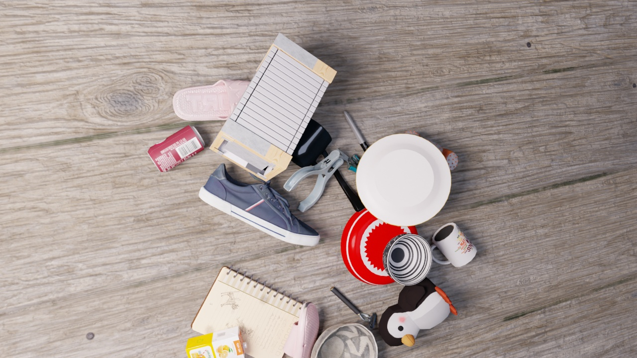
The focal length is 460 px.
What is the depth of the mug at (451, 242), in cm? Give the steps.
Opposite edges: (431, 249), (476, 249)
True size across the line of sight: about 11.9 cm
Size in pixels = 476 - 431 = 45 px
Depth = focal length * true size / size in pixels = 460 * 11.9 / 45 = 121.6 cm
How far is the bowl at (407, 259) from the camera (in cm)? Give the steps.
Opposite edges: (407, 233), (407, 285)
True size across the line of sight: about 12.5 cm
Size in pixels = 285 - 233 = 52 px
Depth = focal length * true size / size in pixels = 460 * 12.5 / 52 = 110.6 cm
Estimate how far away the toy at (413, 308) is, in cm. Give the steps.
Opposite edges: (380, 336), (443, 291)
True size across the line of sight: about 19.2 cm
Size in pixels = sqrt((443 - 380)^2 + (336 - 291)^2) = 77 px
Depth = focal length * true size / size in pixels = 460 * 19.2 / 77 = 114.7 cm
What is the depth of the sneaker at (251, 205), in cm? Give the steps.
Opposite edges: (206, 181), (319, 236)
True size across the line of sight: about 28.7 cm
Size in pixels = sqrt((319 - 206)^2 + (236 - 181)^2) = 126 px
Depth = focal length * true size / size in pixels = 460 * 28.7 / 126 = 104.8 cm
